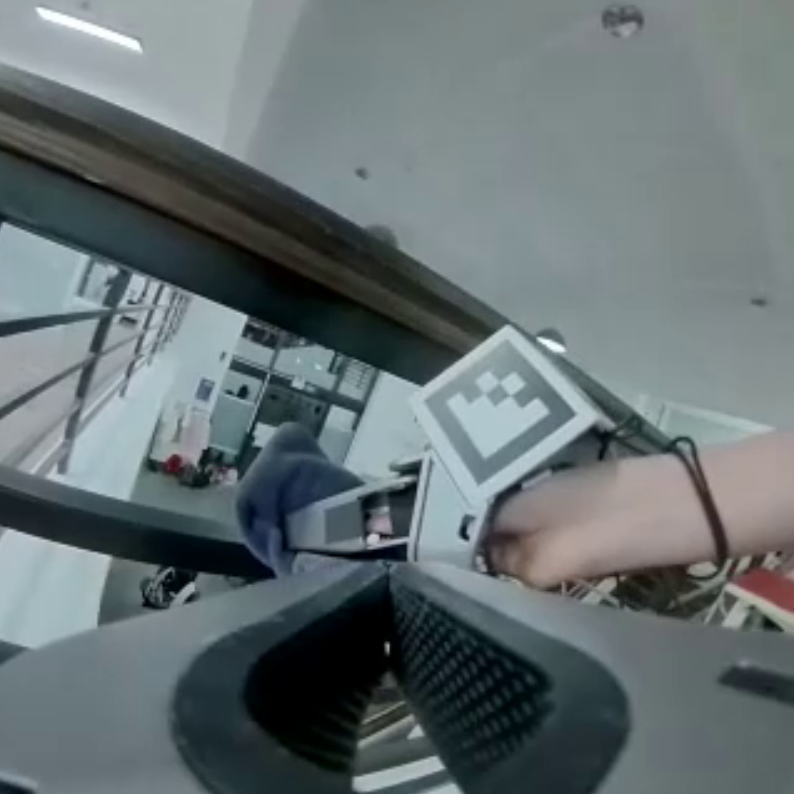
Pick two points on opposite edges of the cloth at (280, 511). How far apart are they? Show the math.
Physical size ≈ 7.9 cm
Edge pixels: (253, 550), (323, 453)
Size in the image = √((323 - 253)² + (550 - 453)²) = 120 px
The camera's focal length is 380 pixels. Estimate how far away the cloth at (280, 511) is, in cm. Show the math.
Depth = focal length × physical size / size in the image = 380 × 7.9 / 120 = 25.0 cm
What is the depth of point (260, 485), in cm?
22.4
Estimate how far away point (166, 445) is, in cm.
745.5
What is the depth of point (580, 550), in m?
0.17
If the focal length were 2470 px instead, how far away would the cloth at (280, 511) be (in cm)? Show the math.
Depth = focal length × physical size / size in the image = 2470 × 7.9 / 120 = 162.6 cm
